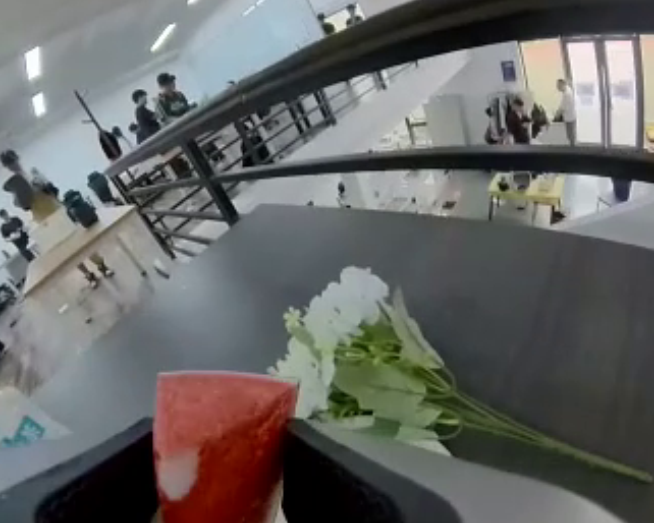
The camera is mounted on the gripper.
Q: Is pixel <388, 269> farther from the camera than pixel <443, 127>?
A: No
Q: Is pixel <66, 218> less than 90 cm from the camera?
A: No
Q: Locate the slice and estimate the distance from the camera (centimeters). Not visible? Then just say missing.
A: <212, 519>, 6.4 cm
